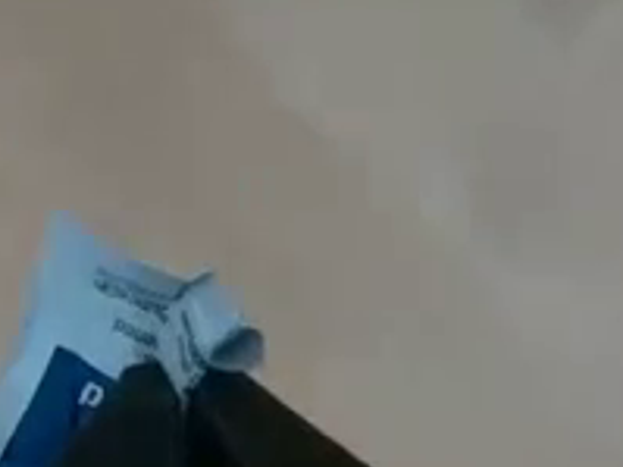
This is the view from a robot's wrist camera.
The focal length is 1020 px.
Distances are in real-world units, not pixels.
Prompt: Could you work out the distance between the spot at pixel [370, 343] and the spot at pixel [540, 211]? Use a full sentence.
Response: The spot at pixel [540, 211] lies at a distance from the spot at pixel [370, 343] of about 4.8 cm.

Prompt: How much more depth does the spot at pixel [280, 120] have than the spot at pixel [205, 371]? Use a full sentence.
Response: The depth of the spot at pixel [280, 120] exceeds that of the spot at pixel [205, 371] by 11.9 cm.

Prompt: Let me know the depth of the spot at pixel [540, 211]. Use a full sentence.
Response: The camera's distance to the spot at pixel [540, 211] comes out to 24.2 cm.

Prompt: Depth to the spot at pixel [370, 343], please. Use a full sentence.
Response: The spot at pixel [370, 343] lies at roughly 25.0 cm from the camera.

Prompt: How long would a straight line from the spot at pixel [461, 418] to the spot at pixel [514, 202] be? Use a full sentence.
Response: The distance from the spot at pixel [461, 418] to the spot at pixel [514, 202] is 5.8 cm.

